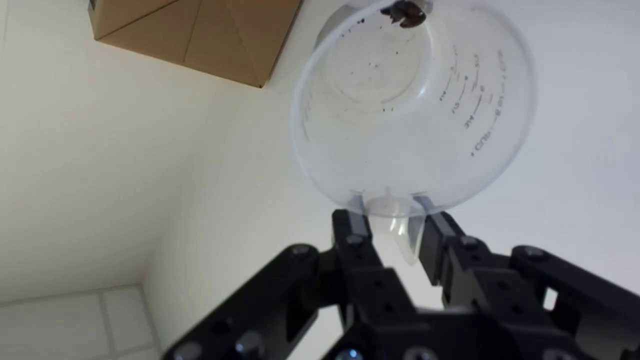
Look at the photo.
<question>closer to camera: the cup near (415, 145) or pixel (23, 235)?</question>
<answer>The cup near (415, 145).</answer>
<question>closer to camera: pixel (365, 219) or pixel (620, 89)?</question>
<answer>Pixel (365, 219).</answer>
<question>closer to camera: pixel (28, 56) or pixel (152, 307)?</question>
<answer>Pixel (28, 56).</answer>
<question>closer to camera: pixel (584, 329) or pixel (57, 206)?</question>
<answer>Pixel (584, 329).</answer>
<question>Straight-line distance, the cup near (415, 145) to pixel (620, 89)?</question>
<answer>307 millimeters.</answer>
